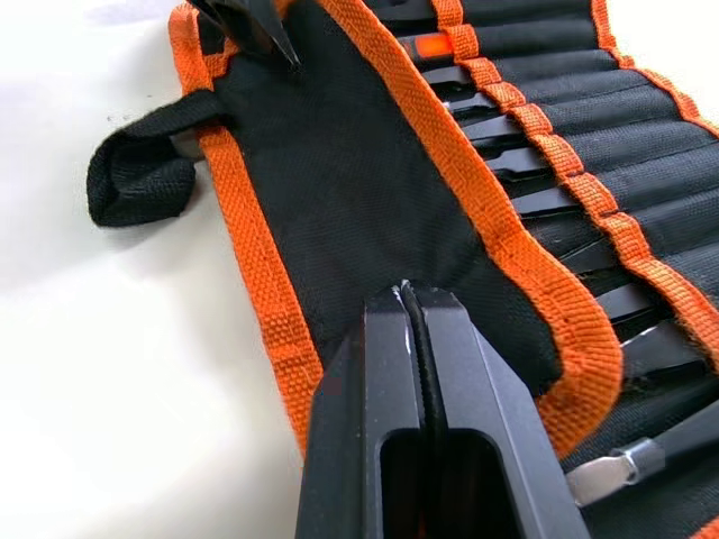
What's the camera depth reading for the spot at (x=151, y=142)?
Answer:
It's 12.0 centimetres away.
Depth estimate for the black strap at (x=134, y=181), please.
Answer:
About 11.5 centimetres.
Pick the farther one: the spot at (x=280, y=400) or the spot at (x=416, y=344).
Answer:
The spot at (x=280, y=400) is deeper.
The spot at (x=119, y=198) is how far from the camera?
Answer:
Depth: 11.1 centimetres.
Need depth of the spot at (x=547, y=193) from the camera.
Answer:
11.4 centimetres or so.
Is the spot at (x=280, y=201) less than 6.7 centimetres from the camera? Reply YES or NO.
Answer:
NO
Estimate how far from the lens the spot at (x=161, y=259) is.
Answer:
Around 11.3 centimetres.
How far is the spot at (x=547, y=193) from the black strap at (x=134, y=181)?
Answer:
The distance is about 10.9 centimetres.
